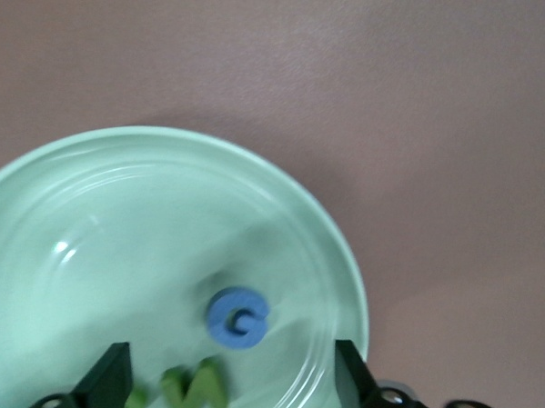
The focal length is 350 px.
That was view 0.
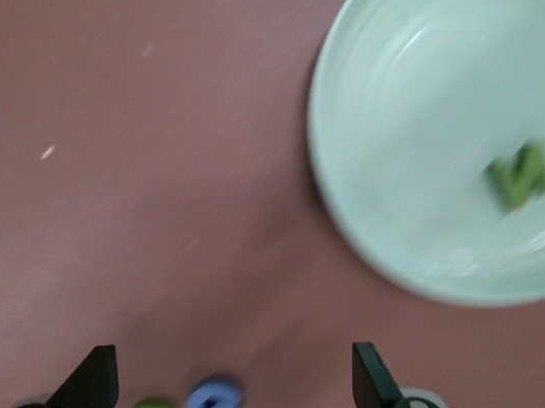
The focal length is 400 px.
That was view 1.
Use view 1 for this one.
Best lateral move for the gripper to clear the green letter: left.
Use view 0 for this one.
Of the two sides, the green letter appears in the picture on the left.
